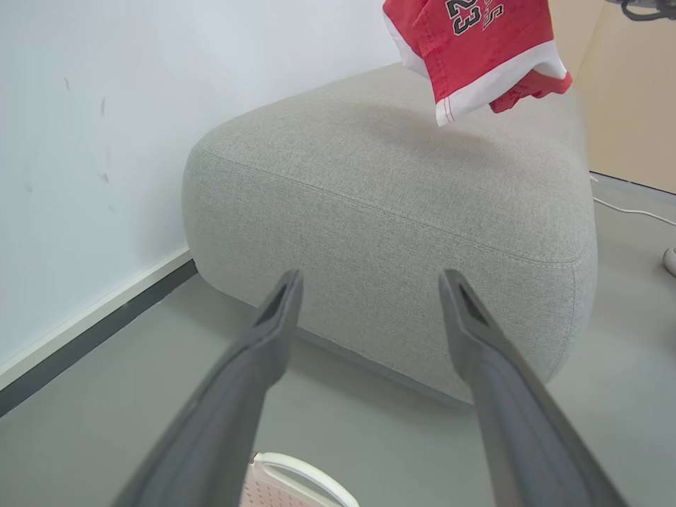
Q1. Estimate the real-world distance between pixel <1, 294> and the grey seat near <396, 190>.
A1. approx. 506 mm

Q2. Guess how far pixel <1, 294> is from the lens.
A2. approx. 438 mm

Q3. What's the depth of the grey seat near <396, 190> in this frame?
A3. approx. 379 mm

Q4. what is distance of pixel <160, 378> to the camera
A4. approx. 531 mm

